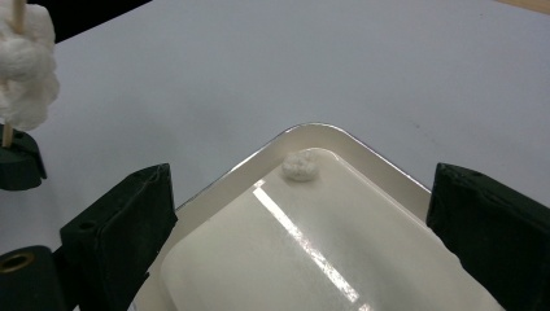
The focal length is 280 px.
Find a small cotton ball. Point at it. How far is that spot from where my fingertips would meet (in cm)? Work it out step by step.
Where the fingertips would meet: at (296, 171), depth ≈ 11.2 cm
Small cotton ball: at (300, 167), depth ≈ 17.0 cm
Forward = object depth - fingertip depth = 17.0 - 11.2 = 5.8 cm
Right of the fingertips ≈ 0.7 cm
Down from the fingertips ≈ 0.1 cm
Straight-line distance = √(forward² + right² + down²) = √(5.8² + 0.7² + 0.1²) = 5.8 cm
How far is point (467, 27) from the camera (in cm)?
24.8
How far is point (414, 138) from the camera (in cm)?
18.9
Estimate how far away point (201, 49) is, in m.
0.297
